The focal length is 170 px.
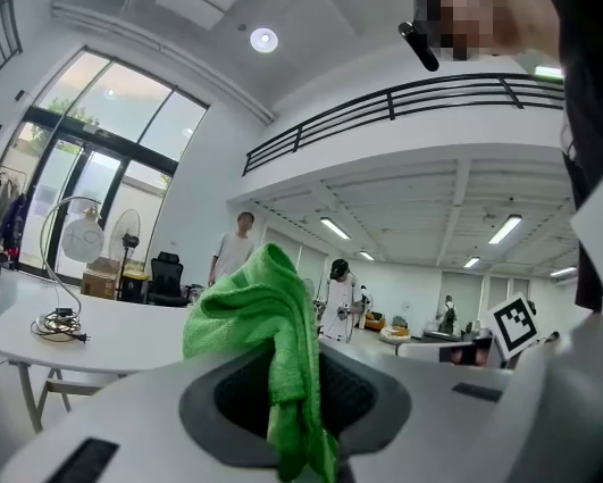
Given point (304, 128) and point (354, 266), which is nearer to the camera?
point (304, 128)

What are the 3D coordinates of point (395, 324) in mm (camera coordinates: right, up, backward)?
(3157, -2662, -4958)

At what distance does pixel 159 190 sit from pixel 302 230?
3992 millimetres

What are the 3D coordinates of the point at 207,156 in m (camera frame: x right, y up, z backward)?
(-1.952, 1.853, -3.165)

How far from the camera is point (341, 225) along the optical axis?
4.35m

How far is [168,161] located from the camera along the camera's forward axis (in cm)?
269.6

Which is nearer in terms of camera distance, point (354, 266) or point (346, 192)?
point (346, 192)

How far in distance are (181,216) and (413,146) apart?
364.8 cm

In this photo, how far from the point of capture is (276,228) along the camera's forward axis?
4.67 m

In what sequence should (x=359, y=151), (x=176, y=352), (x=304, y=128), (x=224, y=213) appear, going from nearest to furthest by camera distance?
1. (x=176, y=352)
2. (x=359, y=151)
3. (x=304, y=128)
4. (x=224, y=213)

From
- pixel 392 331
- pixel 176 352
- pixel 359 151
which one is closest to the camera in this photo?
pixel 176 352

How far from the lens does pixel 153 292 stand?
1885mm

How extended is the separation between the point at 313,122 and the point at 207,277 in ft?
11.79

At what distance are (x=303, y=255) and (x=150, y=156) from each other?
4781 millimetres

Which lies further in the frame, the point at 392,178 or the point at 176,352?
the point at 392,178

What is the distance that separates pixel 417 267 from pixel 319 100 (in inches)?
214.59

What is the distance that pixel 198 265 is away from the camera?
3020 millimetres

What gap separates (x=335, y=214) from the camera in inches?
149.75

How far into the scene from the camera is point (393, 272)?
216.94 inches

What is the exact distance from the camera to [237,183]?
134.57 inches

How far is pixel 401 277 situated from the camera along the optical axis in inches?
209.61

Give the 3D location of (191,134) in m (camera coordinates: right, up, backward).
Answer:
(-2.325, 2.390, -3.016)

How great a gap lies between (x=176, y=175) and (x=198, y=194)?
1.873ft
